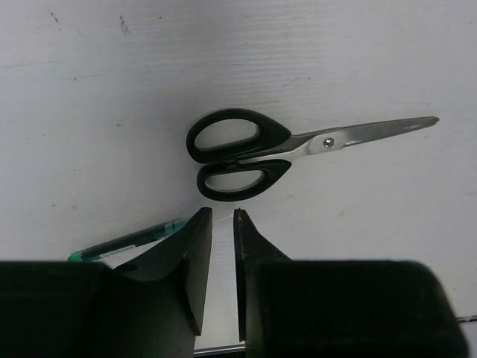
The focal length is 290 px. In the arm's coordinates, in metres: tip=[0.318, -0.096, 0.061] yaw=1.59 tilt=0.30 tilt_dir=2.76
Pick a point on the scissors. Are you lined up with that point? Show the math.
Scissors: pixel (269, 152)
Where the gripper would land: (216, 167)
Error right in the picture: about 0.034 m
Error up in the picture: about 0.008 m
Picture right, in the arm's axes = (cos(yaw), sin(yaw)) = (cos(1.59), sin(1.59)) = (-0.019, 1.000)
Picture up, in the arm's axes = (-sin(yaw), cos(yaw)) = (-1.000, -0.019)
Move = error right * picture right + error up * picture up = 0.034 * (-0.019, 1.000) + 0.008 * (-1.000, -0.019) = (-0.009, 0.034) m
Goal = tip + move = (0.318, -0.096) + (-0.009, 0.034) = (0.309, -0.062) m
Length of the move = sqrt((-0.009)^2 + 0.034^2) = 0.035 m
Lined up (within 0.02 m)? 0.035 >= 0.02, so no
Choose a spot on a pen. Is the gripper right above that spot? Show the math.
Pen: pixel (156, 233)
Where the gripper would land: (216, 167)
Error right in the picture: about -0.046 m
Error up in the picture: about -0.055 m
Picture right, in the arm's axes = (cos(yaw), sin(yaw)) = (cos(1.59), sin(1.59)) = (-0.019, 1.000)
Picture up, in the arm's axes = (-sin(yaw), cos(yaw)) = (-1.000, -0.019)
Move = error right * picture right + error up * picture up = -0.046 * (-0.019, 1.000) + (-0.055) * (-1.000, -0.019) = (0.056, -0.045) m
Goal = tip + move = (0.318, -0.096) + (0.056, -0.045) = (0.374, -0.141) m
Length of the move = sqrt(0.056^2 + (-0.045)^2) = 0.072 m
Lined up (within 0.02 m)? 0.072 >= 0.02, so no
